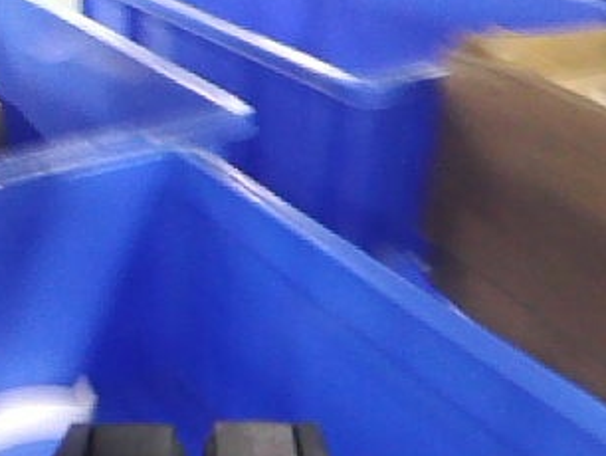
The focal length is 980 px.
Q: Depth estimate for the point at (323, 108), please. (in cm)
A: ~72 cm
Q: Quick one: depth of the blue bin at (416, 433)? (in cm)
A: ~44 cm
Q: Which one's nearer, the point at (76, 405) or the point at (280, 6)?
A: the point at (76, 405)
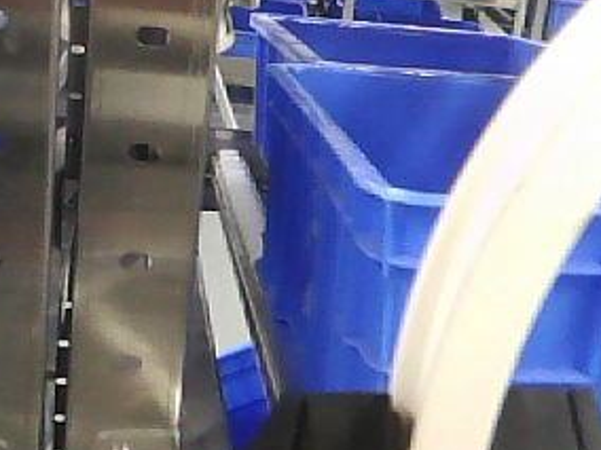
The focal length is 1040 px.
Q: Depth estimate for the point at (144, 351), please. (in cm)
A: ~48 cm
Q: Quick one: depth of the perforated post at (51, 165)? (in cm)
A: ~42 cm
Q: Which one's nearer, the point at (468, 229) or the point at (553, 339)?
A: the point at (468, 229)
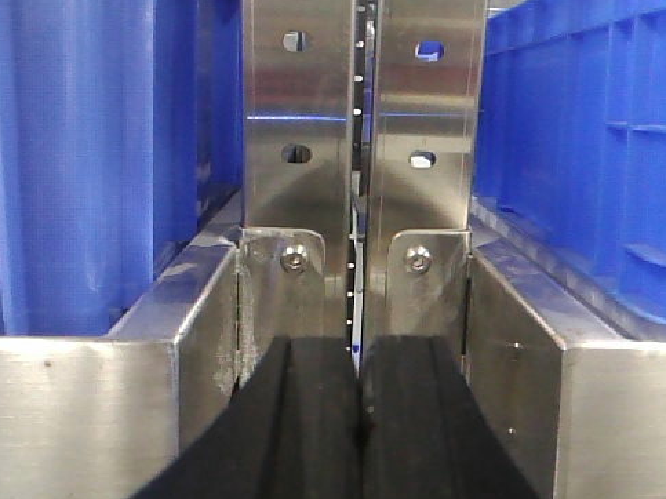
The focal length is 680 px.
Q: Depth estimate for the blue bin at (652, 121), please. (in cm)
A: ~28 cm
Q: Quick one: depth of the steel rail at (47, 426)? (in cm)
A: ~20 cm
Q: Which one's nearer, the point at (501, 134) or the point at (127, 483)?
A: the point at (127, 483)
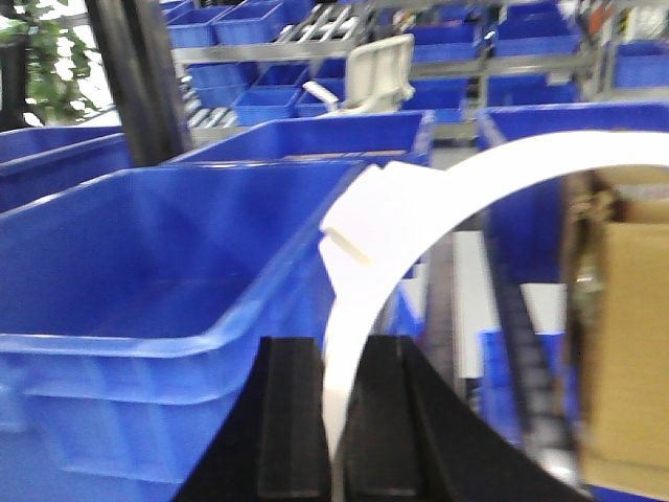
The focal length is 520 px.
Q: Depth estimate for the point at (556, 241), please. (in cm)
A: ~61 cm
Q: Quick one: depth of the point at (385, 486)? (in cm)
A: ~7 cm
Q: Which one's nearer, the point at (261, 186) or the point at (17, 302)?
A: the point at (17, 302)
